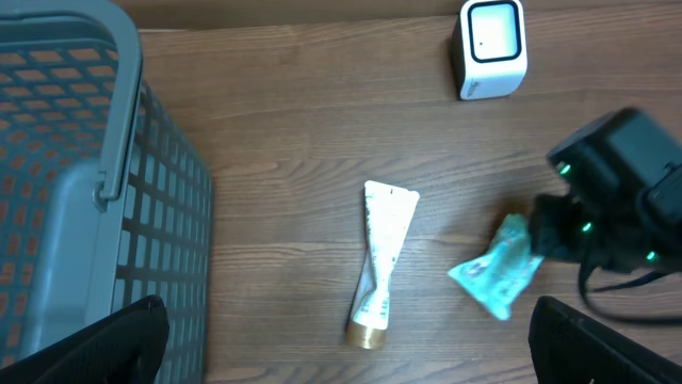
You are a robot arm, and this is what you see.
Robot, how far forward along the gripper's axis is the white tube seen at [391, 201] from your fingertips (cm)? 34.8
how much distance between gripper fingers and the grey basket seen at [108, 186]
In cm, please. 20.7
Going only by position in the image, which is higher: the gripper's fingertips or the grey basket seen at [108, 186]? The grey basket seen at [108, 186]
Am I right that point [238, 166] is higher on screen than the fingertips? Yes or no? Yes
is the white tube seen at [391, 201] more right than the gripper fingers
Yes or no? Yes
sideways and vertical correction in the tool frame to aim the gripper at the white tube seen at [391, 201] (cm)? right: 6.6; down: 14.5
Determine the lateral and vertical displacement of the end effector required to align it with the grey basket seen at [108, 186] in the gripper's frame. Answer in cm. left: 15.5; down: 2.4
